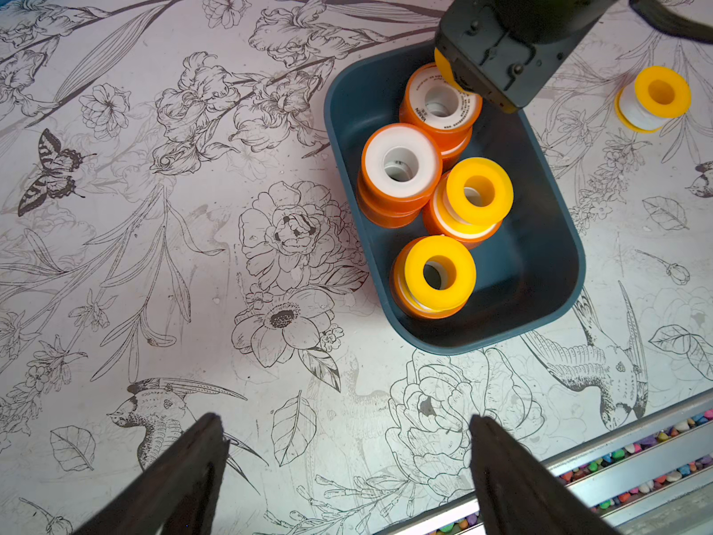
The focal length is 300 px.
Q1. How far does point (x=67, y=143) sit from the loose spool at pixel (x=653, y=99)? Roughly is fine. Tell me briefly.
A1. Just about 63 cm.

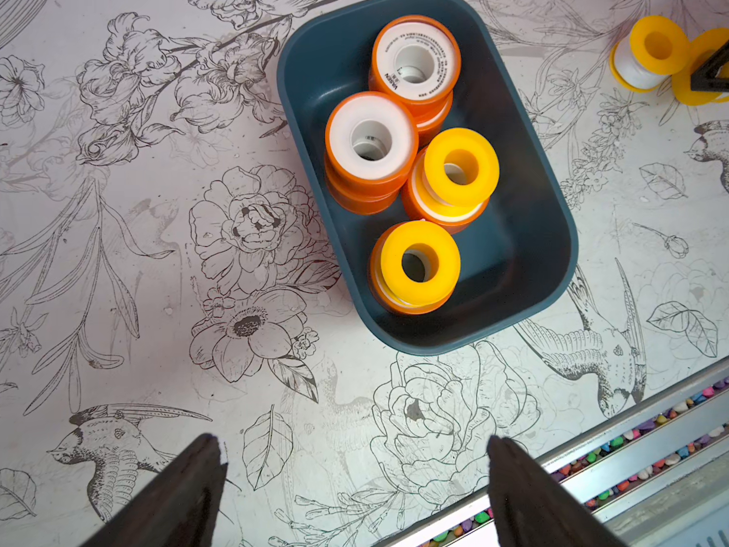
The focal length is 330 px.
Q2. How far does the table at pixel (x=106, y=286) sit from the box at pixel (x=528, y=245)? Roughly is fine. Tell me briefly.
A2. Just about 35 cm.

